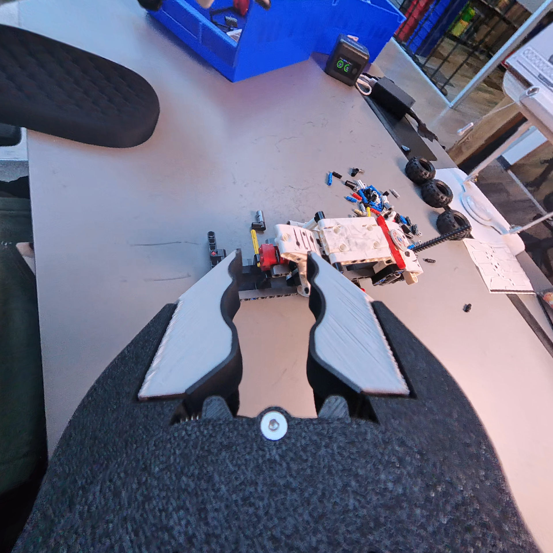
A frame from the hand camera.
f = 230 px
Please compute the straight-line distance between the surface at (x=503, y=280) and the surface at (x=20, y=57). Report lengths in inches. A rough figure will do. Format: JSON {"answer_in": 27}
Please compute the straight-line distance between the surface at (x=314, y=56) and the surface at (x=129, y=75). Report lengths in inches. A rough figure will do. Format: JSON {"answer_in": 18}
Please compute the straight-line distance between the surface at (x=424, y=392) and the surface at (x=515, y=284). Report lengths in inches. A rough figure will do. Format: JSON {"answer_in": 20}
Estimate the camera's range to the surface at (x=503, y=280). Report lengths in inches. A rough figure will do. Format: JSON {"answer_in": 15}
